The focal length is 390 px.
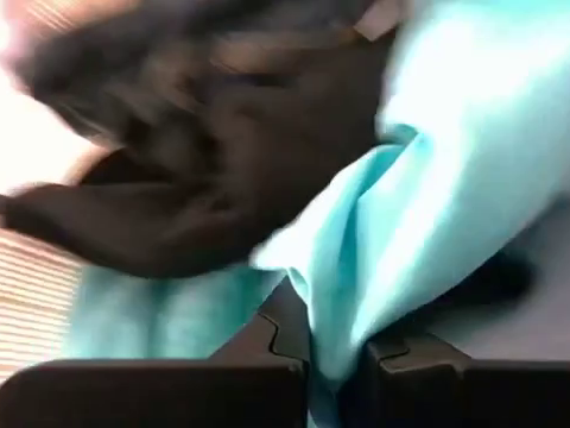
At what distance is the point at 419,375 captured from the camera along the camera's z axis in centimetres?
4.7

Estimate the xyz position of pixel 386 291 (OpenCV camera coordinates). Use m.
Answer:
(0.021, 0.016, 0.079)

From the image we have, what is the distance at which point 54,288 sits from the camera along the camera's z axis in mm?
198

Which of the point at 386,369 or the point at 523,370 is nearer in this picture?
the point at 523,370

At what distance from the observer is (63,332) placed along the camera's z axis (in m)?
0.193

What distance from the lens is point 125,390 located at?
0.033 m

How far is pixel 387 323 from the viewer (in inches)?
2.75

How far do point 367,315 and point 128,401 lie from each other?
48 mm

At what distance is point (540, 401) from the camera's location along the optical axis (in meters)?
0.035

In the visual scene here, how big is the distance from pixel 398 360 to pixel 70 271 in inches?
7.81

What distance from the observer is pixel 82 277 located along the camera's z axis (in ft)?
0.685

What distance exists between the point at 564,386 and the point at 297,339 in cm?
3.8

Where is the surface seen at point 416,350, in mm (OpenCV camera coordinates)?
(21, 22, 60)

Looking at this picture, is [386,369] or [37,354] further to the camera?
[37,354]

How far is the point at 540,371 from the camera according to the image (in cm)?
3.5

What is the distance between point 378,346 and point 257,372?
0.034 meters

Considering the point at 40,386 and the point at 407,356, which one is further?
the point at 407,356
